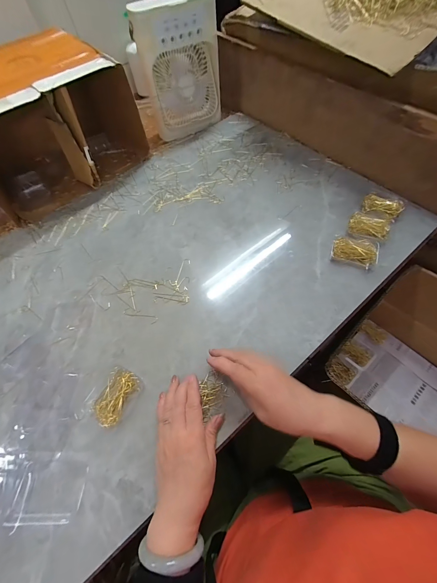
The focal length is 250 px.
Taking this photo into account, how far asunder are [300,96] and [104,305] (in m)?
0.64

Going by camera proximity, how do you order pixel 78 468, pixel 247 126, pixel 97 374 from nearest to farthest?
pixel 78 468
pixel 97 374
pixel 247 126

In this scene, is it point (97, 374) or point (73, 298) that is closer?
point (97, 374)

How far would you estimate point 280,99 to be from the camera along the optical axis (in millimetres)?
629

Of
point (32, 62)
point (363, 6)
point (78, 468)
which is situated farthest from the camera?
point (32, 62)

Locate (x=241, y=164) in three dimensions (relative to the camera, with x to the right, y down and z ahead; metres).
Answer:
(0.057, -0.318, 0.621)

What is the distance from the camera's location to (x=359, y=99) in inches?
18.98

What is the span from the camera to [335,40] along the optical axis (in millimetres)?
442

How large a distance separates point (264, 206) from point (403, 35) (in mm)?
356

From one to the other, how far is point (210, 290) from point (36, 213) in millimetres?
464

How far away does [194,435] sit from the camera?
0.30 metres

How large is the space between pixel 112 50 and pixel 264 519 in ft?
4.05

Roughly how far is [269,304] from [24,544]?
0.44 metres

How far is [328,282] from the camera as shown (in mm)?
443

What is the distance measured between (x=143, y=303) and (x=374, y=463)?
39.8 centimetres

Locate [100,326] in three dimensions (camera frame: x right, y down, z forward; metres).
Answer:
(-0.204, 0.060, 0.427)

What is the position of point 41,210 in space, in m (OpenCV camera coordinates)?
(-0.414, -0.189, 0.579)

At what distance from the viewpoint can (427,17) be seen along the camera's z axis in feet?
1.43

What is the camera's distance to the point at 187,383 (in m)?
0.34

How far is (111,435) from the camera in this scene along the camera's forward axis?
341 millimetres

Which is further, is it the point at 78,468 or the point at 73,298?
the point at 73,298

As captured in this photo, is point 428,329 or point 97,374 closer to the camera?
point 97,374

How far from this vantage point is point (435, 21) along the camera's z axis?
0.43m
